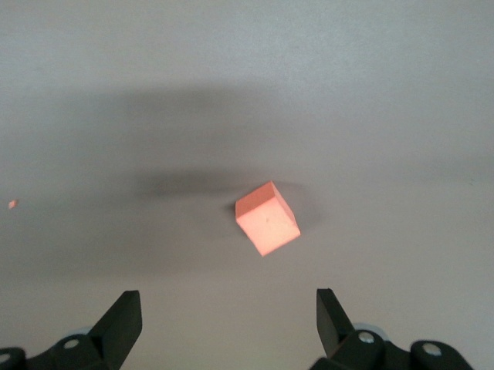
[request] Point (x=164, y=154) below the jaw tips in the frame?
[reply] no
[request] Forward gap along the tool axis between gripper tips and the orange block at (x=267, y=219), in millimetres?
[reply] 210 millimetres
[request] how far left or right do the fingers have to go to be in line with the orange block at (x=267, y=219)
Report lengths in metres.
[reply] 0.036 metres to the right
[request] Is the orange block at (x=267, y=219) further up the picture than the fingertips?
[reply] yes
